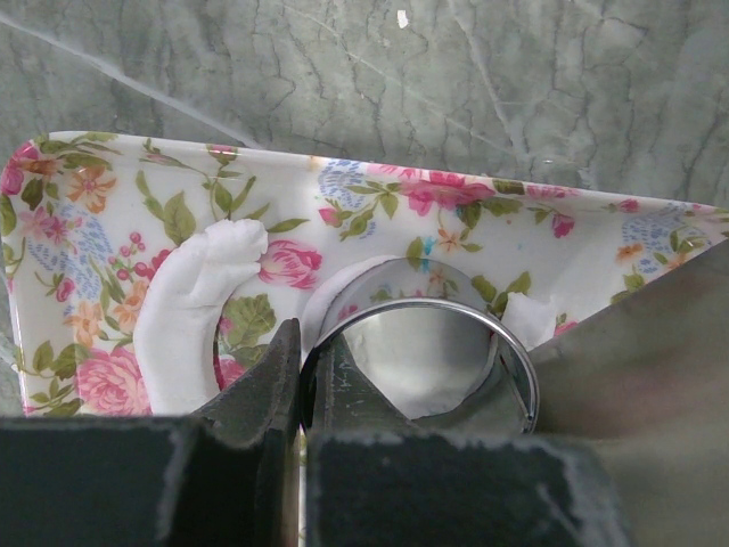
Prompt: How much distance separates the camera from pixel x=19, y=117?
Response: 137 millimetres.

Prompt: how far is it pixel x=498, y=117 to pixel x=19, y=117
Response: 138 millimetres.

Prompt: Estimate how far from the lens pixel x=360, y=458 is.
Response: 33 millimetres.

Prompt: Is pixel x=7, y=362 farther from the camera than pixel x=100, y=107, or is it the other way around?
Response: Pixel x=7, y=362.

